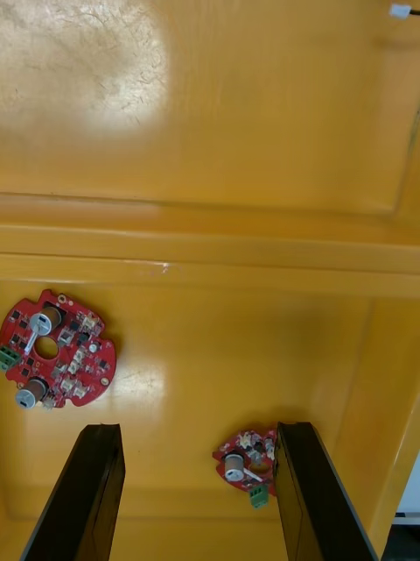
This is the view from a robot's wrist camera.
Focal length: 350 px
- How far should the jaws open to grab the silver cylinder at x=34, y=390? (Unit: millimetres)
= 15
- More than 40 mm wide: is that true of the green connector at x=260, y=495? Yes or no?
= No
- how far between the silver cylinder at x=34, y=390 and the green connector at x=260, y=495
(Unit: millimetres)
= 217
